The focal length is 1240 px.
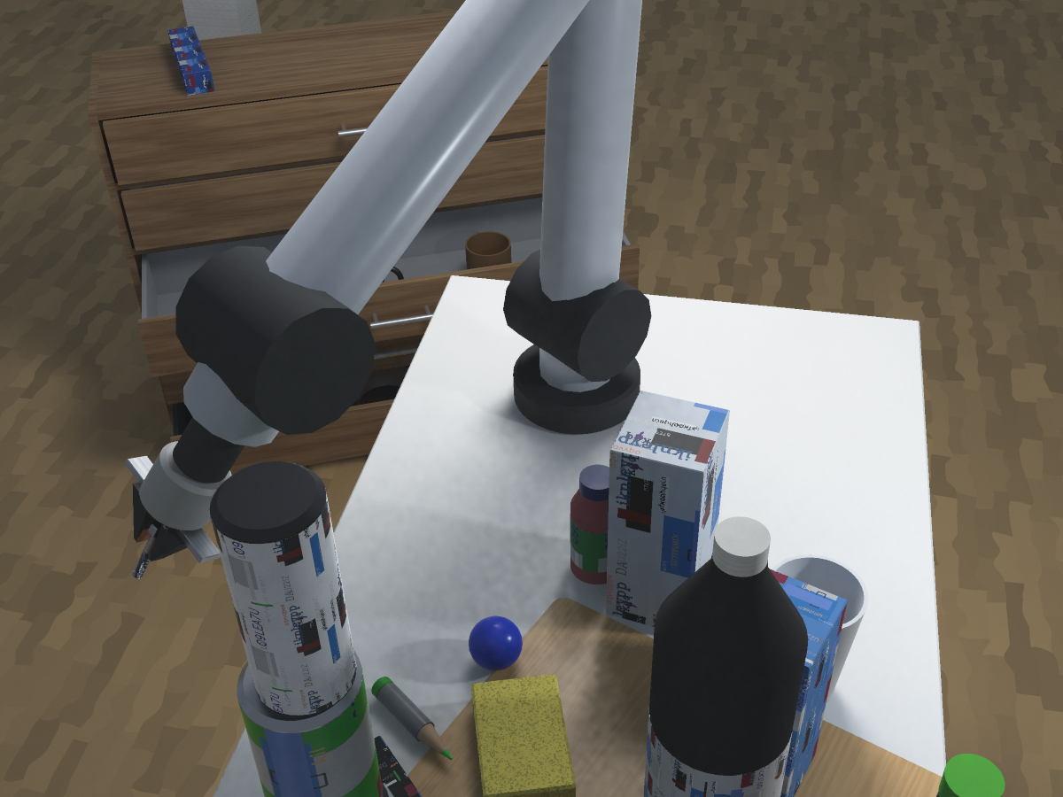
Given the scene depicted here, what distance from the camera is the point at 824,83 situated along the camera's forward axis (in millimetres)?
3450

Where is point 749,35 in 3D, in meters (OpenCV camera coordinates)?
(0.654, -1.086, 3.712)

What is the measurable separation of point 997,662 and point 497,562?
112.7 cm

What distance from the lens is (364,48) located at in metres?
2.133

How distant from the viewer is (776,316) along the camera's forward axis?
1355mm

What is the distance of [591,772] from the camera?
91.4 cm

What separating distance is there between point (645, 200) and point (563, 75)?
6.516 feet

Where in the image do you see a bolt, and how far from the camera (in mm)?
(147,551), 958 mm

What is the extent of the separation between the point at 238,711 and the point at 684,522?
113.4 centimetres

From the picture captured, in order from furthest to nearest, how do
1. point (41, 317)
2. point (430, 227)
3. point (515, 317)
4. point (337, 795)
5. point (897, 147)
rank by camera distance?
point (897, 147)
point (41, 317)
point (430, 227)
point (515, 317)
point (337, 795)

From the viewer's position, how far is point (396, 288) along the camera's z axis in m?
2.054

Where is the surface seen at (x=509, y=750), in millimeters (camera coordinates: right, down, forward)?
(-16, 255, 899)

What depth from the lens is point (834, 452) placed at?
3.878ft

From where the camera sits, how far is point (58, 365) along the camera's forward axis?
8.274 ft

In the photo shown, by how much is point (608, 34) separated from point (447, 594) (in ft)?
1.575

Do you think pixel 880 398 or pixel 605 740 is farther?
pixel 880 398

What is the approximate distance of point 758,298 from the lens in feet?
8.697

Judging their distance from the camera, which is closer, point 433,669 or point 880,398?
point 433,669
